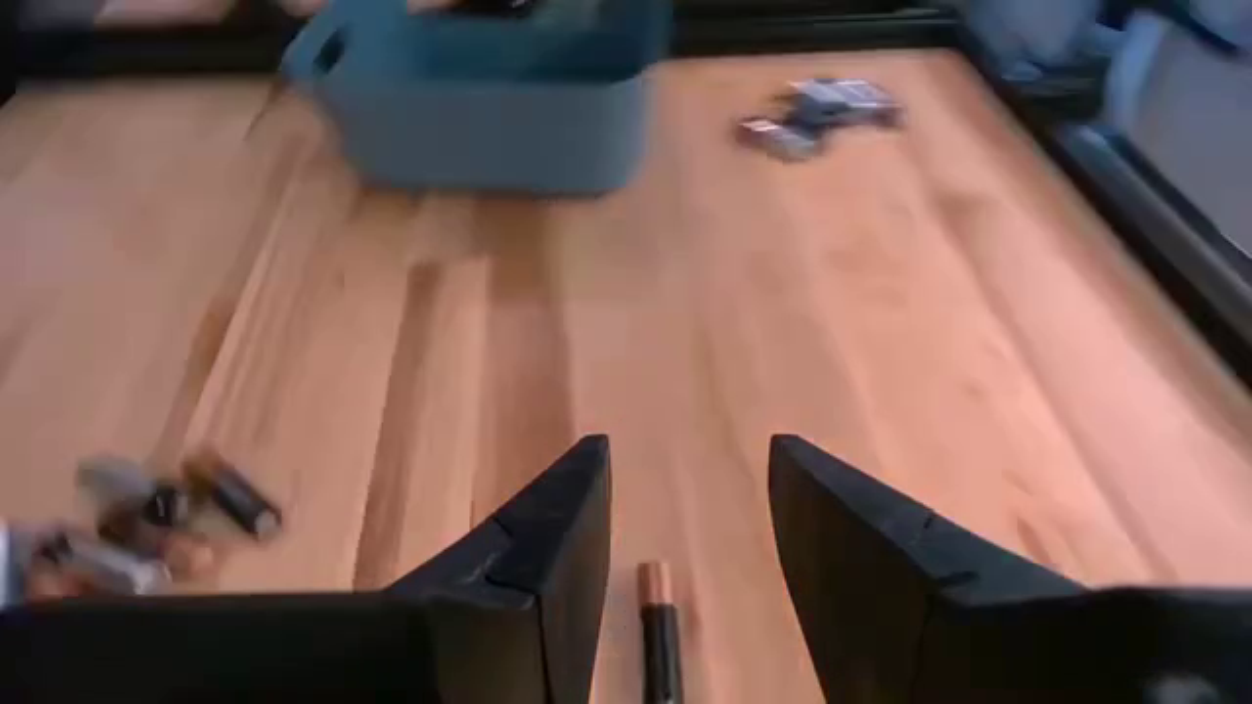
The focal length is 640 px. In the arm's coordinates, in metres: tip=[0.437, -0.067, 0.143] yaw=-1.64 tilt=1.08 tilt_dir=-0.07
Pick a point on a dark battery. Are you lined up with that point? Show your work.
Dark battery: at (216, 480)
Where the gripper would land if lowered vertically: (666, 676)
Offset right in the image ≈ -0.185 m
Offset up in the image ≈ 0.073 m
Image right, in the arm's axes = (cos(yaw), sin(yaw)) = (cos(-1.64), sin(-1.64)) = (-0.069, -0.998)
Image up, in the arm's axes = (-sin(yaw), cos(yaw)) = (0.998, -0.069)
Move = offset right × image right + offset up × image up = -0.185 × (-0.069, -0.998) + 0.073 × (0.998, -0.069) = (0.086, 0.180) m
Goal = tip + move = (0.437, -0.067) + (0.086, 0.180) = (0.523, 0.113) m
Distance to move = √(0.086² + 0.180²) = 0.199 m
Lined up (within 0.02 m)? 0.199 ≥ 0.02, so no
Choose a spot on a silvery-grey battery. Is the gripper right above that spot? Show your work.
Silvery-grey battery: at (120, 573)
Where the gripper would land if lowered vertically: (666, 676)
Offset right in the image ≈ -0.205 m
Offset up in the image ≈ 0.035 m
Image right, in the arm's axes = (cos(yaw), sin(yaw)) = (cos(-1.64), sin(-1.64)) = (-0.069, -0.998)
Image up, in the arm's axes = (-sin(yaw), cos(yaw)) = (0.998, -0.069)
Move = offset right × image right + offset up × image up = -0.205 × (-0.069, -0.998) + 0.035 × (0.998, -0.069) = (0.049, 0.202) m
Goal = tip + move = (0.437, -0.067) + (0.049, 0.202) = (0.486, 0.135) m
Distance to move = √(0.049² + 0.202²) = 0.208 m
Lined up (within 0.02 m)? 0.208 ≥ 0.02, so no
